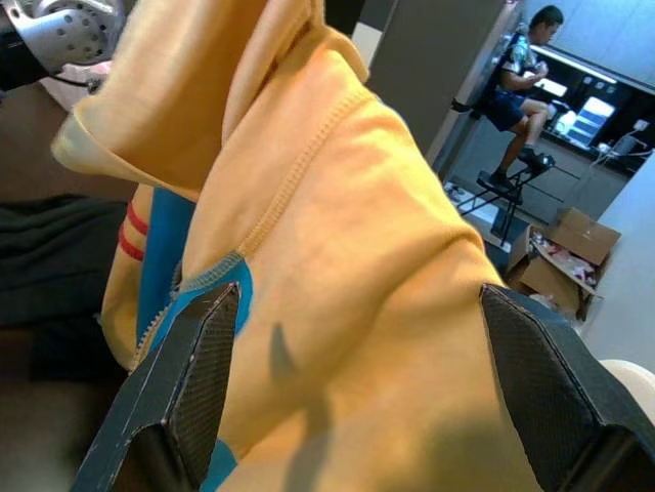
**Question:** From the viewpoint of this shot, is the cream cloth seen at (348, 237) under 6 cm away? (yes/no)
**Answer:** No.

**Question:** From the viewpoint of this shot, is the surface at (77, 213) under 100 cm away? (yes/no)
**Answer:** Yes.

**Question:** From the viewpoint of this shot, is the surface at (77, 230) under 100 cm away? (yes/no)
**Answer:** Yes.

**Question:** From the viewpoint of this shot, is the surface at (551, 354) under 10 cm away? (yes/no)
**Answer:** Yes.

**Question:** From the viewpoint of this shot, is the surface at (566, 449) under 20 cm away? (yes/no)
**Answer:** Yes.

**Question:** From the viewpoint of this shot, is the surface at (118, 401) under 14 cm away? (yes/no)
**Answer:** Yes.

